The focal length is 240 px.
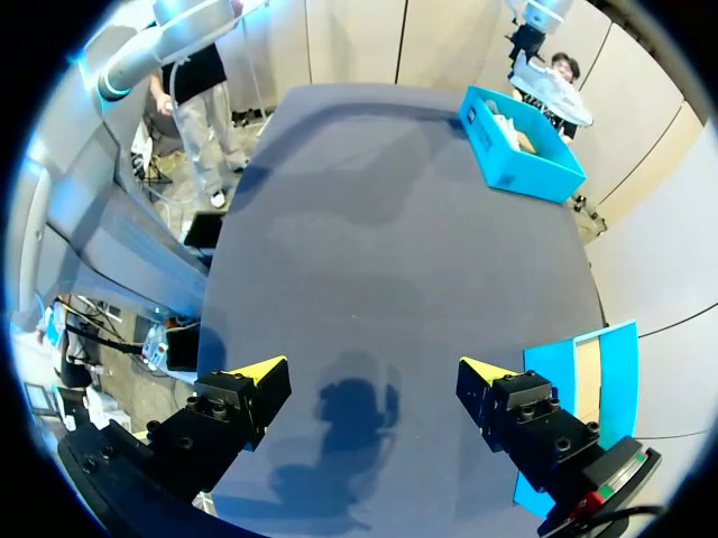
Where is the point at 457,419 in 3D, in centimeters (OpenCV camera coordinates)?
(14.6, 25.5, 34.3)

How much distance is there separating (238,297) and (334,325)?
0.199 metres

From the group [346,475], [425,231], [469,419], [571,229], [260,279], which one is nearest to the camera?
[346,475]

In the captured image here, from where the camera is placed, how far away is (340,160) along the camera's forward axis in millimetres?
536

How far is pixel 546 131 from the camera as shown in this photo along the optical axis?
0.539m

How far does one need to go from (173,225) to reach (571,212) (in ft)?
7.642

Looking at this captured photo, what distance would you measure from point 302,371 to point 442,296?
283mm

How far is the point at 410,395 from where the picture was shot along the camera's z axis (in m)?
0.359

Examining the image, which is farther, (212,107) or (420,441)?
(212,107)

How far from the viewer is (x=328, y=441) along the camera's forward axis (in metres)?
0.321

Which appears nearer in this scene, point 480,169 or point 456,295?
point 456,295

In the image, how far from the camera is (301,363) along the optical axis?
36.7 centimetres

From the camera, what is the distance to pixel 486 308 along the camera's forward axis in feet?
1.379

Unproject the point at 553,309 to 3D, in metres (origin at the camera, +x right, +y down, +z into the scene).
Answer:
(0.412, 0.079, 0.426)

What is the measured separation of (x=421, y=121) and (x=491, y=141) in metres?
0.255

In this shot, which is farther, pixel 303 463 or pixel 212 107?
pixel 212 107

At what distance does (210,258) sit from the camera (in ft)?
3.000

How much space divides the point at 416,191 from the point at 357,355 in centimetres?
37.4

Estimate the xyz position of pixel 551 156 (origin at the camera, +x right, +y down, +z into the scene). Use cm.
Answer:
(59.4, -40.1, 55.0)

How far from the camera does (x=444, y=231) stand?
1.559ft

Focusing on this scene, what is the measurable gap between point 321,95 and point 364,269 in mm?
721

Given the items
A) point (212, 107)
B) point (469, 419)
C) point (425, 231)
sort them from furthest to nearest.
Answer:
1. point (212, 107)
2. point (425, 231)
3. point (469, 419)

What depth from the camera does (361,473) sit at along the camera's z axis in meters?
0.300
